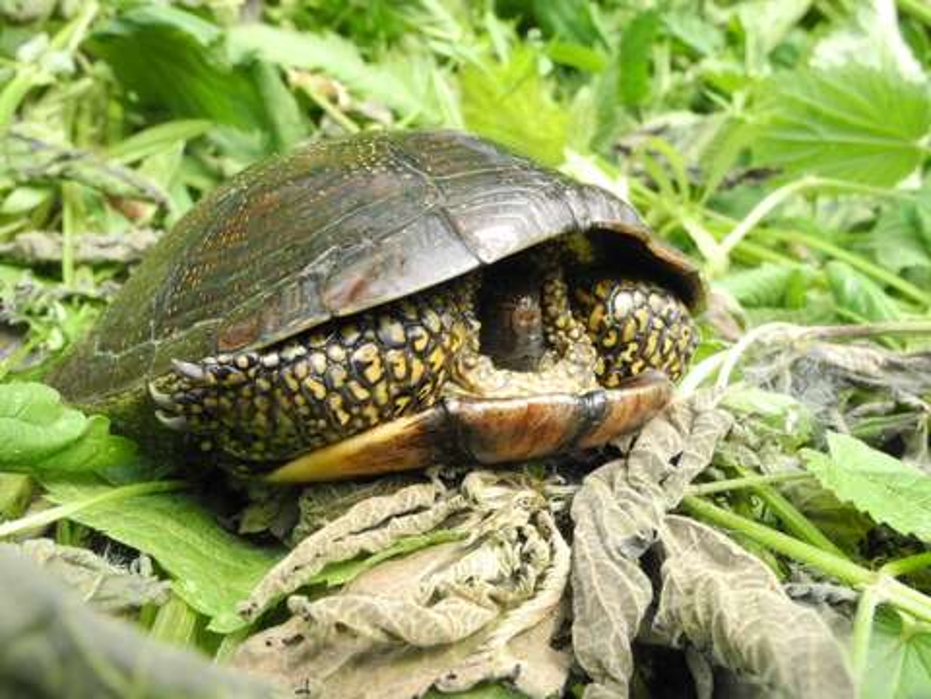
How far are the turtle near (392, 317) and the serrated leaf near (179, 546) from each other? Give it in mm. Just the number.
63
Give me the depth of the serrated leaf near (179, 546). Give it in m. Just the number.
0.330
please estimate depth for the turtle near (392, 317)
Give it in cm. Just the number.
33.7
